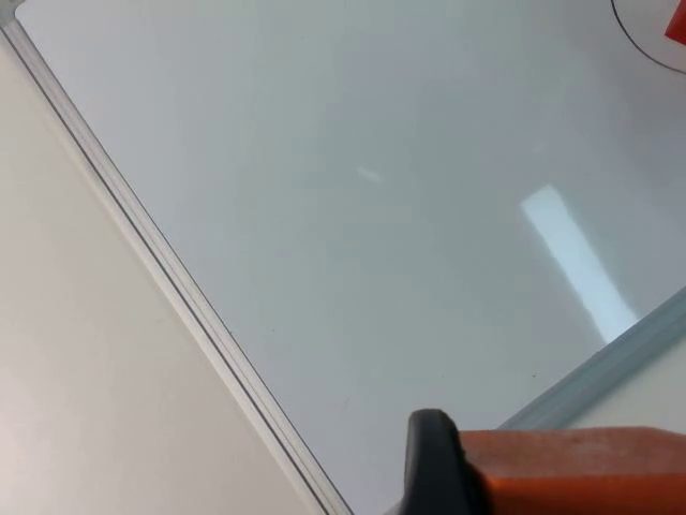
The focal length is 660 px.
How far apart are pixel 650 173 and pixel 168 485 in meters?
0.31

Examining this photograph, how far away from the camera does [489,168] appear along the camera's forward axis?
0.37m

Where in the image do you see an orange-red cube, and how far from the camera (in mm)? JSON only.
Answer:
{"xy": [567, 471], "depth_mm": 104}

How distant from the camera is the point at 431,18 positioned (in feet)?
1.28

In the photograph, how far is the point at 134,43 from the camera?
1.320 ft

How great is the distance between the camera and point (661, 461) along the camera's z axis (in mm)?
104

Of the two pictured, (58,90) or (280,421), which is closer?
(280,421)

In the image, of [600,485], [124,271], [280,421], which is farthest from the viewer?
[124,271]

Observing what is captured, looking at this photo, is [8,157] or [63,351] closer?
[63,351]

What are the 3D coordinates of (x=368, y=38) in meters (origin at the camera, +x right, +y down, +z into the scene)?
(0.013, -0.137, 0.392)

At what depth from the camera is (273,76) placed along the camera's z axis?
39.2 centimetres

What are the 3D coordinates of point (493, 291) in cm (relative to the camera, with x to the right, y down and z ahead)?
(8.0, 1.2, 35.8)

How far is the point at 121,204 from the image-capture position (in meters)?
0.38

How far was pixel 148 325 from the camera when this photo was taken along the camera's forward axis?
36.8 cm

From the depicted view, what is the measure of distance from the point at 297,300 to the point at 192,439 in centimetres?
9.2

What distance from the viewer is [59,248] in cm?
38.1

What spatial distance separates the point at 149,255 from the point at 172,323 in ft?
0.14

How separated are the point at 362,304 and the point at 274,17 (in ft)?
0.60
